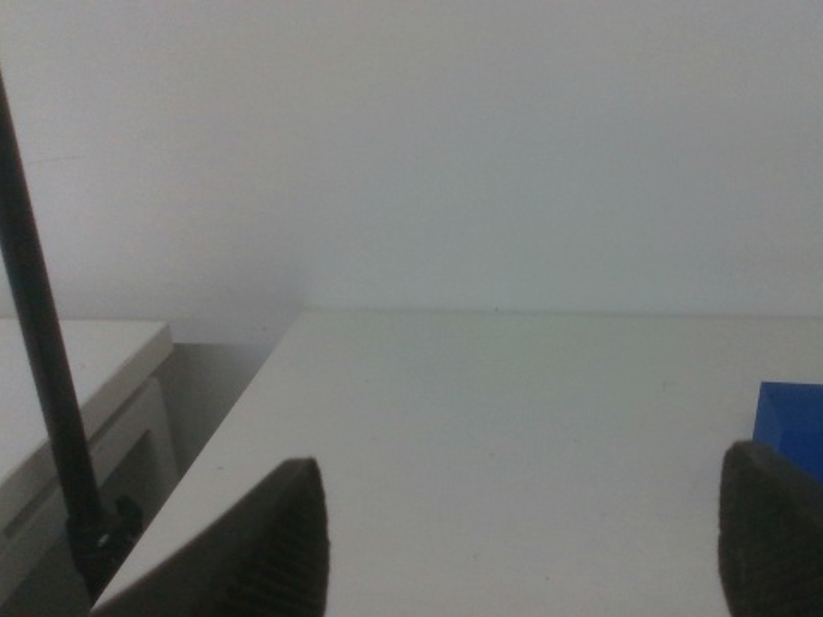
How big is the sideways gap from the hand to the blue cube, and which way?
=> Right 152 mm.
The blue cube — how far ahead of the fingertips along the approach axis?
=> 234 mm.
